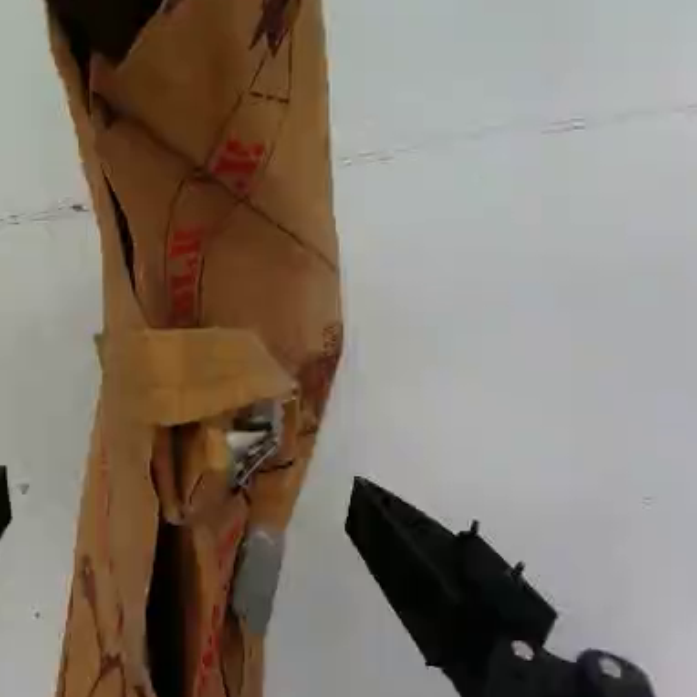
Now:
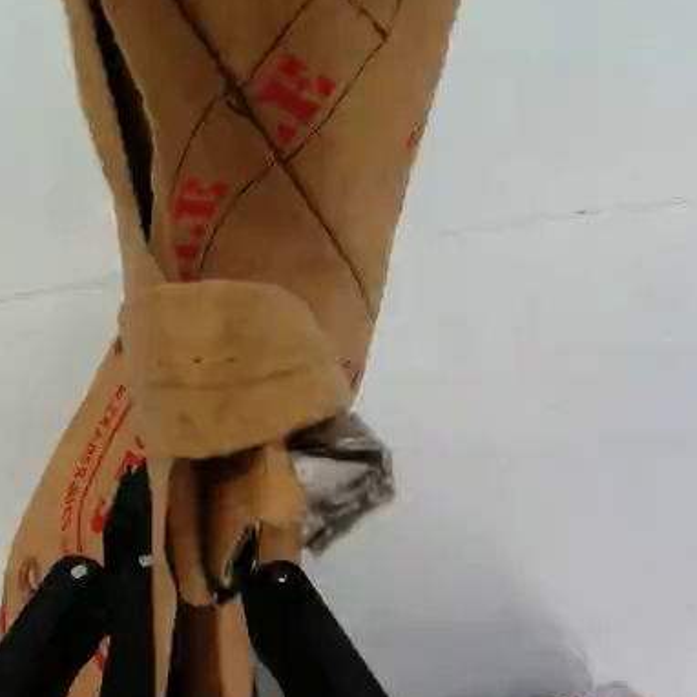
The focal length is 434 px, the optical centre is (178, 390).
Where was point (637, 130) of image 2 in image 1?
out of view
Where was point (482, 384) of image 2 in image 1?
[612, 380]
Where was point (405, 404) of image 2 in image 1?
[490, 414]
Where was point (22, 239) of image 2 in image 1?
out of view
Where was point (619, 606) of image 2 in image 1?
out of view
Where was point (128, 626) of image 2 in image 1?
on the gripper
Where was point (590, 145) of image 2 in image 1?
out of view
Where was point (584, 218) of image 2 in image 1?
out of view
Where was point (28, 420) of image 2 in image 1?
out of view
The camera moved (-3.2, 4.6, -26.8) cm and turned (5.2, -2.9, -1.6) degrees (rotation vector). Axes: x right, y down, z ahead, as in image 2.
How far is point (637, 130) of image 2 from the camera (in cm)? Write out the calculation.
In image 1: out of view, so can't triangulate
Depth by eye ≈ 59.2 cm
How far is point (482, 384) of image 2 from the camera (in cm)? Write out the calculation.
In image 1: (612, 380)
Lens distortion: too large to triangulate
Depth by eye ≈ 63.2 cm
